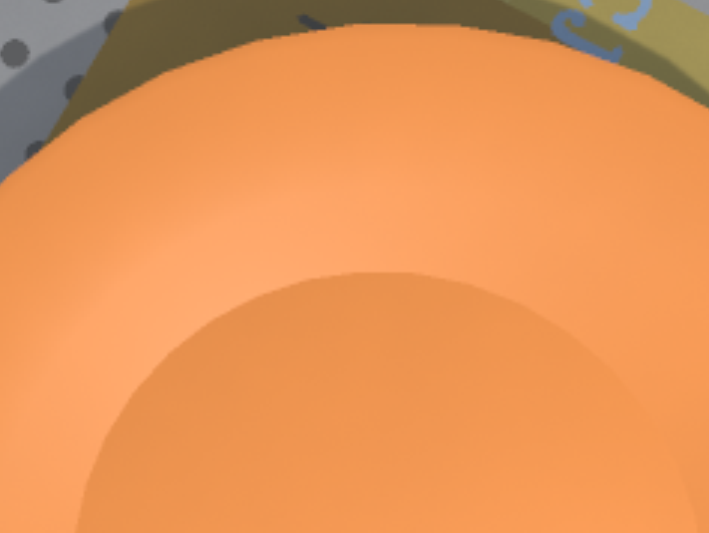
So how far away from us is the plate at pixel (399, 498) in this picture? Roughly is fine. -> About 11 inches
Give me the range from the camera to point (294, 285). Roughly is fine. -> About 11 inches
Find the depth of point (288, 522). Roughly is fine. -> About 11 inches
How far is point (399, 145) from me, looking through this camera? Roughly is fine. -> About 11 inches
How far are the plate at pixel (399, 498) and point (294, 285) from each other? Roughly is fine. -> About 2 inches
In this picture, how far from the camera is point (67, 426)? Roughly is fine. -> About 11 inches
